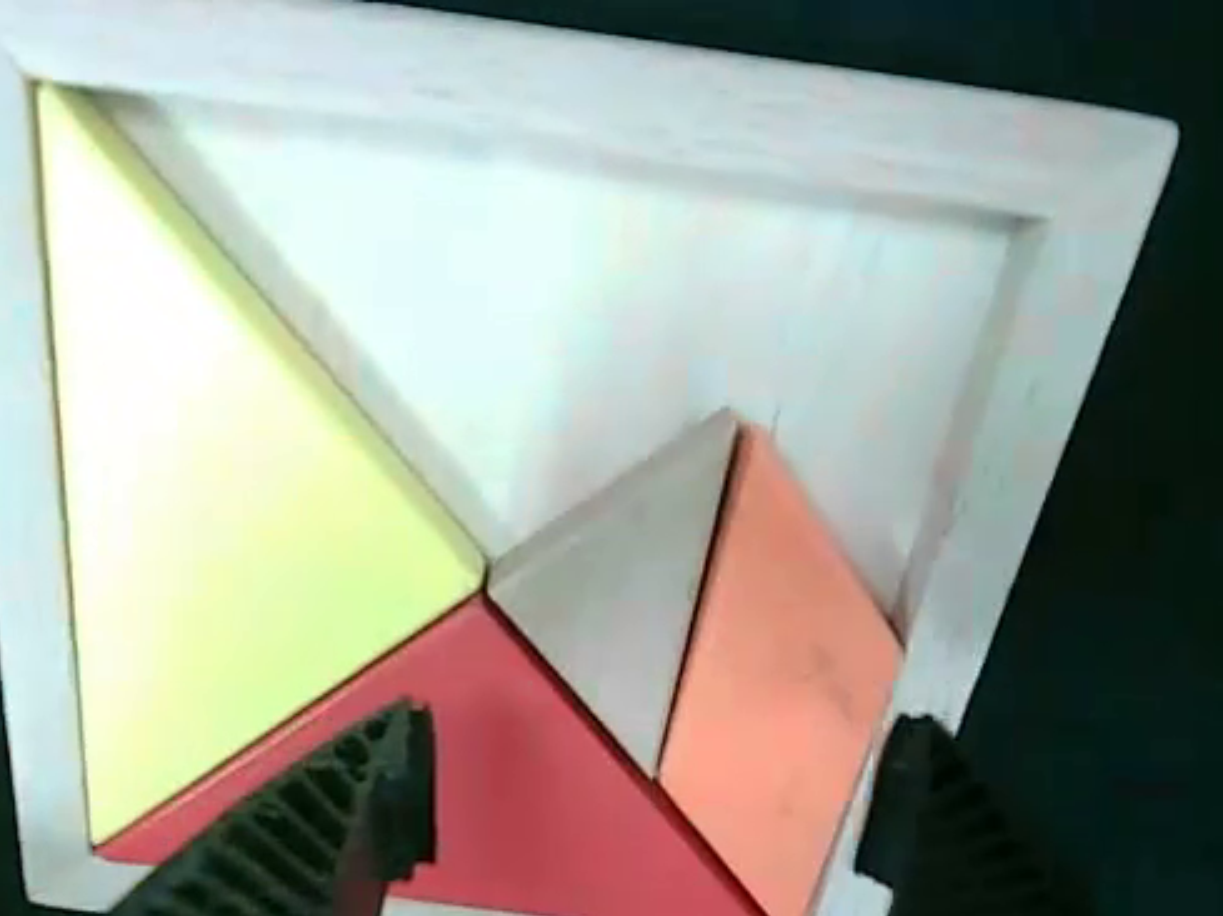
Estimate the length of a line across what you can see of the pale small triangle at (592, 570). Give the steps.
True span ≈ 2.4 cm
Opposite edges: (510, 550), (697, 596)
Span in the image = sqrt((697 - 510)^2 + (596 - 550)^2) = 193 px
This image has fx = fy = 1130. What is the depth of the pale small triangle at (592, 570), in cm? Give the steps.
Depth = focal length * true span / span in the image = 1130 * 2.4 / 193 = 14.1 cm
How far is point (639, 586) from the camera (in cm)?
14.0
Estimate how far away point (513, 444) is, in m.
0.136
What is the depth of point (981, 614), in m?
0.139
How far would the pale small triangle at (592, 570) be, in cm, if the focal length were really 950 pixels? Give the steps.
Depth = focal length * true span / span in the image = 950 * 2.4 / 193 = 11.8 cm
